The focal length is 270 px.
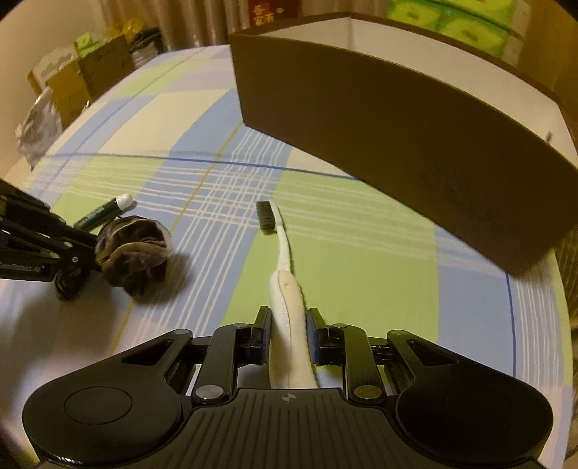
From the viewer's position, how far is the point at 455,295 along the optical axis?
0.576 feet

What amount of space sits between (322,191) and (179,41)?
1587mm

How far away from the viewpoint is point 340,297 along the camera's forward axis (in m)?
0.182

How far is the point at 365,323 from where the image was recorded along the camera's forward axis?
0.171 m

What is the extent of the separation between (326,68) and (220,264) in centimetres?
17.5

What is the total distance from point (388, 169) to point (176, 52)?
0.690 m

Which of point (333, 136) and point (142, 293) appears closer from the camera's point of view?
point (142, 293)

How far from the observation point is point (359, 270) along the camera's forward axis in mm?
193

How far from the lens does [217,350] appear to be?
0.076 metres

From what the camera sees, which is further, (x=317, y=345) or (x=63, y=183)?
(x=63, y=183)

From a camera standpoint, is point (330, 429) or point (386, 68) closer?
point (330, 429)

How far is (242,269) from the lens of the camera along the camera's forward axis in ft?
0.647

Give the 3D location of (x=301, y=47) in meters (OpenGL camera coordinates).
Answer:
(0.011, 0.162, -0.171)

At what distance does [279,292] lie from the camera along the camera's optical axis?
5.63 inches

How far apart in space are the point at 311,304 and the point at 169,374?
5.00 inches

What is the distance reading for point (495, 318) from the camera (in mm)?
162

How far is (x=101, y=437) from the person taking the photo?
0.114 ft

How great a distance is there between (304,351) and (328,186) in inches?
6.45

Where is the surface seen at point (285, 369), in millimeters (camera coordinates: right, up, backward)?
(-1, -52, -110)

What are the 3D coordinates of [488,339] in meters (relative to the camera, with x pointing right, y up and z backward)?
(0.151, -0.067, -0.153)

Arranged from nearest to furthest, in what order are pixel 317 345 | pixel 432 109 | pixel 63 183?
pixel 317 345 < pixel 432 109 < pixel 63 183

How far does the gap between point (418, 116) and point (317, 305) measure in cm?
14.8

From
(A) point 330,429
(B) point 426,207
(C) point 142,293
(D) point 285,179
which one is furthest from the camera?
(D) point 285,179
